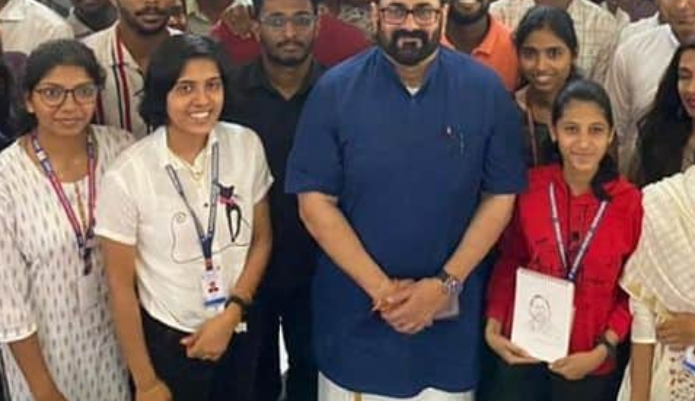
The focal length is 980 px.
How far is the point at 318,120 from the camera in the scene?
2134mm

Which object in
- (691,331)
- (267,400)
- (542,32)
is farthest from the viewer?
(267,400)

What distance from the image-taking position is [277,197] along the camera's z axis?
7.96ft

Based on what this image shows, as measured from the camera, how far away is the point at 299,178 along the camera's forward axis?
7.05 ft

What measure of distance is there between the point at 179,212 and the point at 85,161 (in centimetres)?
24

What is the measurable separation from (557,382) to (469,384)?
21cm

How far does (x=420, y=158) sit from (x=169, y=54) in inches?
23.2

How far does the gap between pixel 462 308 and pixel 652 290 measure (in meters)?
0.44

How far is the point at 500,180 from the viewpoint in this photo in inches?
84.7

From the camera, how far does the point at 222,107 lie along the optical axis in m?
2.23

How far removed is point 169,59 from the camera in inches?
84.8

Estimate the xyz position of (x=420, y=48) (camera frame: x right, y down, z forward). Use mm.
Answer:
(156, -326, 2089)

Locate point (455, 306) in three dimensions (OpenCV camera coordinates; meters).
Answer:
(0.25, 0.24, 2.24)

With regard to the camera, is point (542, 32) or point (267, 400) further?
point (267, 400)

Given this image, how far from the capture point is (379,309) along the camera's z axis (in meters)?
2.18

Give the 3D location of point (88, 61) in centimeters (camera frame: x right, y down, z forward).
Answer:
(-55, -30, 213)

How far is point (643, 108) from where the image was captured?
8.18 ft

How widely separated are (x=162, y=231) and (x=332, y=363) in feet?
1.74

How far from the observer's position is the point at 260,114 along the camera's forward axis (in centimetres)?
241

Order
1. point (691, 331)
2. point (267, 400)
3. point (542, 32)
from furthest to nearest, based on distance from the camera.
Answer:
point (267, 400) > point (542, 32) > point (691, 331)

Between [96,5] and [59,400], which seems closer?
[59,400]

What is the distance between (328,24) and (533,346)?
3.47ft
